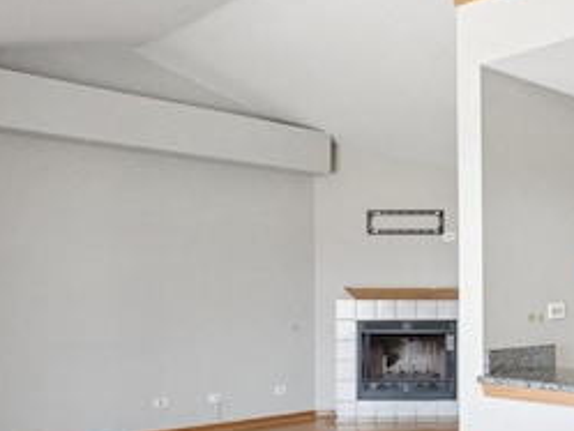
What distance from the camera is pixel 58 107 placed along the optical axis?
235 inches

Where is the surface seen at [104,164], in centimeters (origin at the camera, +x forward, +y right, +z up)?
(639, -138, 37)

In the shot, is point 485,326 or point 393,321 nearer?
point 485,326

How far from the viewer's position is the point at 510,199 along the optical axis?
2.98 metres

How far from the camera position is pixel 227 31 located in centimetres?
576

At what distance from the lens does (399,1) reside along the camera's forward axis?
4.42 m

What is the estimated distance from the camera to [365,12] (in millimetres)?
4746

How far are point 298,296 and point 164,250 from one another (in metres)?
1.37

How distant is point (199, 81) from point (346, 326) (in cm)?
260

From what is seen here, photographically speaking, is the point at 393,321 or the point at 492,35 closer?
the point at 492,35

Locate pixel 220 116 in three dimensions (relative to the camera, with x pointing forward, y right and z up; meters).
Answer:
(6.68, -0.51, 0.83)

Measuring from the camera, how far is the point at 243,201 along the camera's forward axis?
6975 millimetres

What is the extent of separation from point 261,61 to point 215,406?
3.00 metres

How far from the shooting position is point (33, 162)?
613 centimetres

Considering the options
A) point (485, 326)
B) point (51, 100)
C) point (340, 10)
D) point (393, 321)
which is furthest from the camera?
point (393, 321)

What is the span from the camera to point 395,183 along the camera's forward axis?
7.42m

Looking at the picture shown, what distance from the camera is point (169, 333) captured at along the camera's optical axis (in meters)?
6.51

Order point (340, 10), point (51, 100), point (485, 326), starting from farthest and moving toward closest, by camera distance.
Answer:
1. point (51, 100)
2. point (340, 10)
3. point (485, 326)

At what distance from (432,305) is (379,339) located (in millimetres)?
639

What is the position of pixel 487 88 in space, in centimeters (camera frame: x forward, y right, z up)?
(299, 83, 53)

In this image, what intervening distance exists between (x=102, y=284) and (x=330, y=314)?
7.01 ft

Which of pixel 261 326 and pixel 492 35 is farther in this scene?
pixel 261 326

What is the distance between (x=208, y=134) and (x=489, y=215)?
403 centimetres
